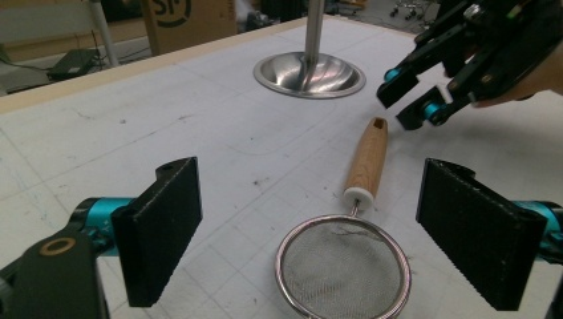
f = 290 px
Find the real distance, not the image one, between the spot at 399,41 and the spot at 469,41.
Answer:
approx. 0.310 metres
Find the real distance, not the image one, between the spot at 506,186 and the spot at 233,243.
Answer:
approx. 0.221 metres
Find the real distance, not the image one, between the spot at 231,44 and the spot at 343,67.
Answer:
approx. 0.194 metres
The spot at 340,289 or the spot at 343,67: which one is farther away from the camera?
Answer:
the spot at 343,67
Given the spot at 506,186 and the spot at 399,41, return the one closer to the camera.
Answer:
the spot at 506,186
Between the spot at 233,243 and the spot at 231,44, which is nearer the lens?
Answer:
the spot at 233,243
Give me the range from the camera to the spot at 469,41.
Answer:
approx. 0.246 metres
